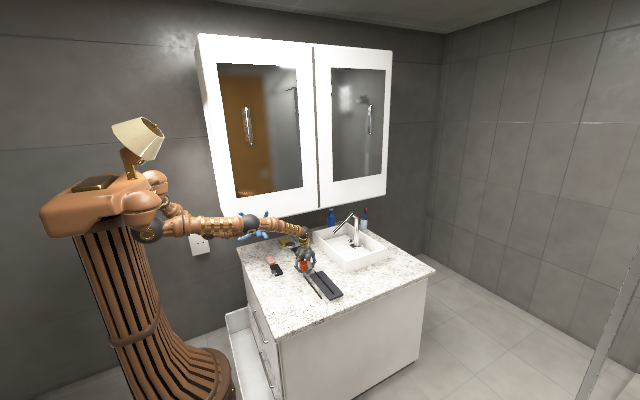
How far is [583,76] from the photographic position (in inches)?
74.33

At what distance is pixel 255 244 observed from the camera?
7.215ft

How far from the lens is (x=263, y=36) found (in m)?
1.963

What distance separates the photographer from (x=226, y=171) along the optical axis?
153.3 cm

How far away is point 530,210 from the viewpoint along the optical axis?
2345 mm

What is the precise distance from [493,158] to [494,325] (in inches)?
63.02

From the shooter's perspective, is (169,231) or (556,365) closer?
(169,231)

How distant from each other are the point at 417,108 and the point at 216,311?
2.970 meters

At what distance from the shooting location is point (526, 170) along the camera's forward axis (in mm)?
2317

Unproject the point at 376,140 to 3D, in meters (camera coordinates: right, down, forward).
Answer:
(0.437, -0.460, 1.976)

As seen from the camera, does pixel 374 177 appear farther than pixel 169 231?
Yes

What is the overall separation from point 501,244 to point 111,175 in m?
3.267

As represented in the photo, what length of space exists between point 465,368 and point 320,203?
1731 mm

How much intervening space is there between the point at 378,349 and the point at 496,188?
1.971 m

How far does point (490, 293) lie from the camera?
2801mm

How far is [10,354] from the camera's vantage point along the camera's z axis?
1.778 m

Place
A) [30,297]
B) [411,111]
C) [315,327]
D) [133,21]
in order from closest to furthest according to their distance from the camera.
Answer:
[315,327], [133,21], [30,297], [411,111]

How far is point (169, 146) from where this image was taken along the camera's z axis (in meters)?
1.876

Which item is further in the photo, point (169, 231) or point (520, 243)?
point (520, 243)

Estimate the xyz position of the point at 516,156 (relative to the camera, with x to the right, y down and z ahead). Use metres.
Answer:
(1.822, -0.403, 2.368)

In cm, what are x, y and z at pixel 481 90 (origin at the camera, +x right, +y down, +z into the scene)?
(160.4, -108.8, 253.6)

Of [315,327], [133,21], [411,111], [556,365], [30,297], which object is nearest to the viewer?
[315,327]

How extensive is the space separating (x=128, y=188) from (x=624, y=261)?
3.189 m
